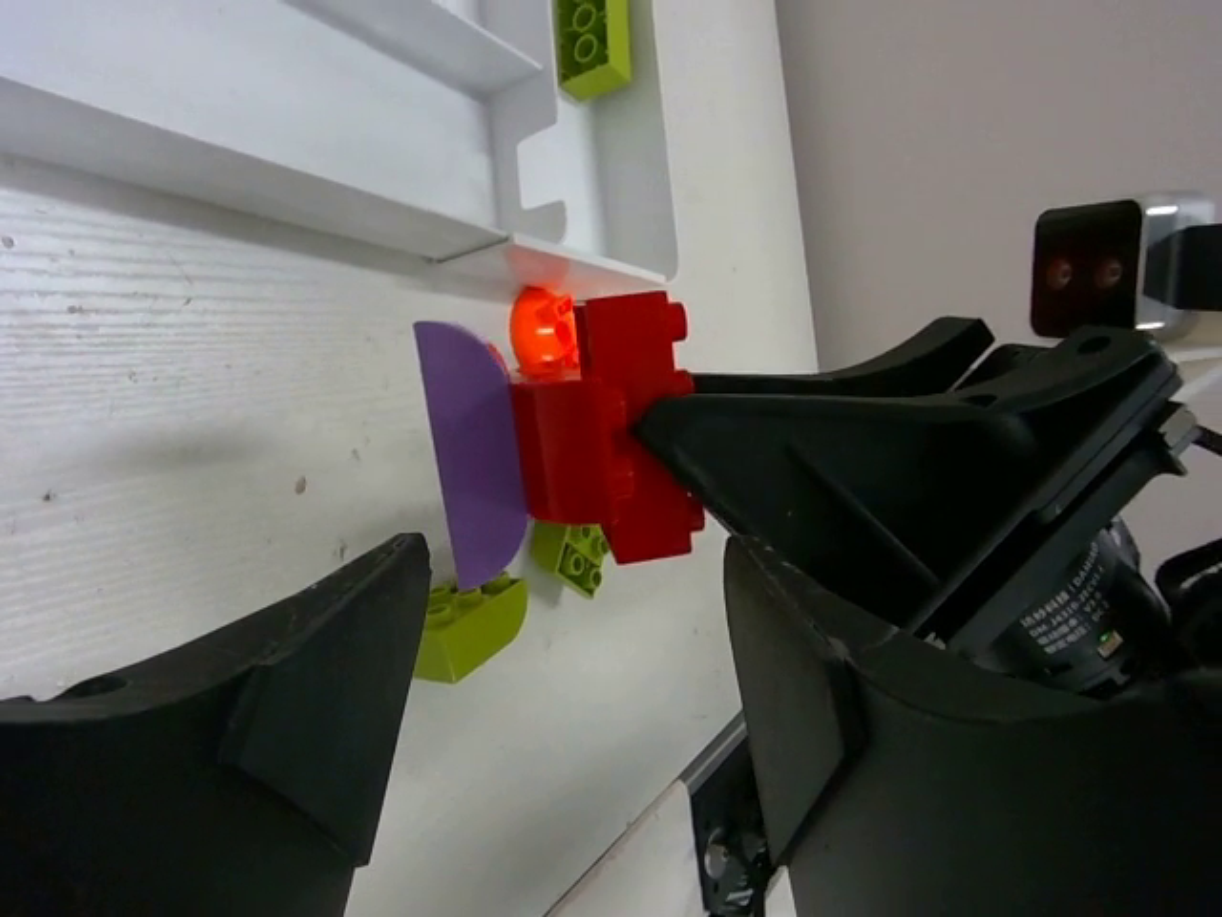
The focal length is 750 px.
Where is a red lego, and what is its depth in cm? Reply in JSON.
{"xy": [587, 472], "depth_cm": 16.2}
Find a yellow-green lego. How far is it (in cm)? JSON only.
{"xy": [472, 625], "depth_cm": 26.0}
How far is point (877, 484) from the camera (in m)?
0.181
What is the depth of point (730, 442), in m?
0.175
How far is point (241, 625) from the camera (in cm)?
9.7
